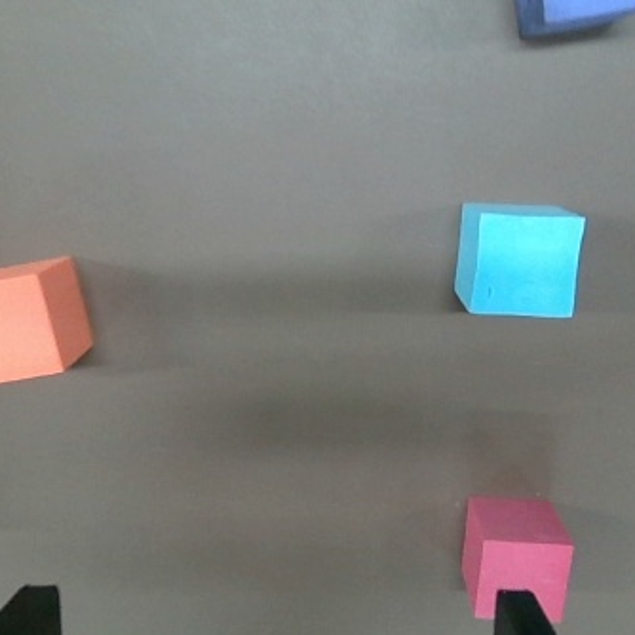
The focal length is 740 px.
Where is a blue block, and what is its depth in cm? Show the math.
Location: (518, 261)
Edge pixels: (517, 314), (521, 205)
Size in pixels = sqrt((521 - 517)^2 + (314 - 205)^2) = 109 px
Physical size: about 6.3 cm
Depth = focal length * physical size / size in pixels = 740 * 6.3 / 109 = 42.8 cm
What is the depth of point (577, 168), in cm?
46.4
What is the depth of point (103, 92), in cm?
45.7
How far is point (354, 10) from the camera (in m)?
0.441
